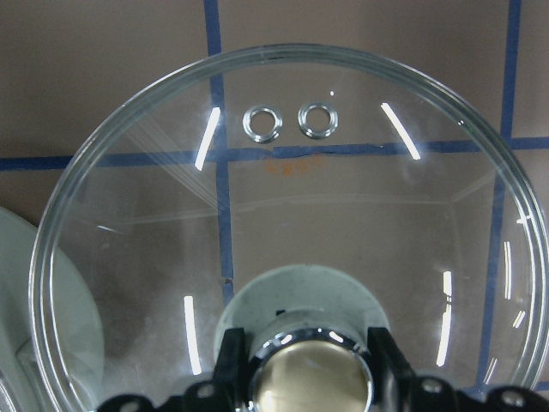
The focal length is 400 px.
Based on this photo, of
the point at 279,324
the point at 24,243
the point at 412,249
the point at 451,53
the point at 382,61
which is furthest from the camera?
the point at 412,249

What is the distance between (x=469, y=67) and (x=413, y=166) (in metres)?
0.09

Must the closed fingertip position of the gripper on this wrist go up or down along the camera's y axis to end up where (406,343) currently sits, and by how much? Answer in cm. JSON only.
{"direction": "down", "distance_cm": 6.7}

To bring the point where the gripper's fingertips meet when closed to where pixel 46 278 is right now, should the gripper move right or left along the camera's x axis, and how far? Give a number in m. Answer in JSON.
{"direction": "left", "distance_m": 0.119}

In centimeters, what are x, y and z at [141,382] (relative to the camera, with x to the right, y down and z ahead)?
(-11.4, 14.8, 32.8)

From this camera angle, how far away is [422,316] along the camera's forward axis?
13.94 inches

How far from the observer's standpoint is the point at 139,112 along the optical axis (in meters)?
0.18

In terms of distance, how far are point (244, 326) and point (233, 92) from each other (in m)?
0.19

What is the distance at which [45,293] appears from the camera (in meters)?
0.18

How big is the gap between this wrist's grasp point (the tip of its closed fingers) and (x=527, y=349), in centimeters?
11.3

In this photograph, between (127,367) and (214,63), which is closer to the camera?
(214,63)

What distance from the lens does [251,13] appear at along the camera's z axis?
0.948 ft

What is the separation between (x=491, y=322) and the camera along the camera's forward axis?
0.36 m

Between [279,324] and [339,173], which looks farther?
[339,173]

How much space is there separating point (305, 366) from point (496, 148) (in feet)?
0.43

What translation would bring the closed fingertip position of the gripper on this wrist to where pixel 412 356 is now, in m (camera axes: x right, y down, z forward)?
(0.110, 0.080, 0.202)

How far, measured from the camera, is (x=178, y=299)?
12.61 inches

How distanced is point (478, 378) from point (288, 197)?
25.3 centimetres

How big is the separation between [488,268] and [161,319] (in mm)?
283

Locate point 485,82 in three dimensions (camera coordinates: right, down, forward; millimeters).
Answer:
(163, -95, 313)

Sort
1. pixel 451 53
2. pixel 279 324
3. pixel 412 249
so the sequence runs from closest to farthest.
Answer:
pixel 279 324, pixel 451 53, pixel 412 249

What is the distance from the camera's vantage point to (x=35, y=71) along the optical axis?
0.939 feet

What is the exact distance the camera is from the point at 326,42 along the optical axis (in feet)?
0.98

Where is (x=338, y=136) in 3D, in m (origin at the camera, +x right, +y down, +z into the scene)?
(0.046, -0.052, 0.313)

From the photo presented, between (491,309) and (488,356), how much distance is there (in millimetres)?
49

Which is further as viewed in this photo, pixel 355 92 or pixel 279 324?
pixel 355 92

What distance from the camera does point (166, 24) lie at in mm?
286
